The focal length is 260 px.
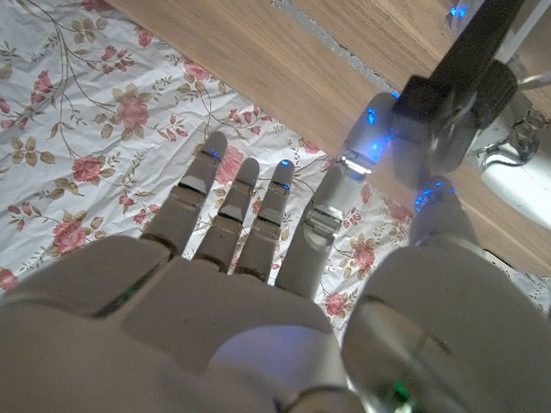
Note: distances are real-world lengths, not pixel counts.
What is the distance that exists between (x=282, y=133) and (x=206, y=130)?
0.166 m

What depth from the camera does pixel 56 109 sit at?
1.515 feet

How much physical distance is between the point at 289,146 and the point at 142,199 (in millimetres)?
321

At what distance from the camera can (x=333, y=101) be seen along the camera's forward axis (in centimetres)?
42.8

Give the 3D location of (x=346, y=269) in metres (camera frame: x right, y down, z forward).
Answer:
(0.164, 0.135, 0.592)

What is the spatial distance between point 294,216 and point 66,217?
16.97 inches

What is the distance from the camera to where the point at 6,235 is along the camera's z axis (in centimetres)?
43.5

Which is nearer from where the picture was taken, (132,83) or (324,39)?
(324,39)

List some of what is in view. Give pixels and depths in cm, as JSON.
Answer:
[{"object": "flowered curtain", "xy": [44, 137], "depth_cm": 45.5}]

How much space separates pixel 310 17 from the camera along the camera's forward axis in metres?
0.310

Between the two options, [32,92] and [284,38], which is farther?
[32,92]

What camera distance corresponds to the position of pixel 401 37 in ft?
0.921

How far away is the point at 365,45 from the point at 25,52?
0.562m

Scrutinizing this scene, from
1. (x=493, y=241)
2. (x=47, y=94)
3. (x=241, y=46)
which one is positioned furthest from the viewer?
(x=493, y=241)

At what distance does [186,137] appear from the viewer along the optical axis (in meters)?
0.520

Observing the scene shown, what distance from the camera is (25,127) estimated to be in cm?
44.9

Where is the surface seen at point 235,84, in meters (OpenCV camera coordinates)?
(-0.079, -0.225, 0.521)

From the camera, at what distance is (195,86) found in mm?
528
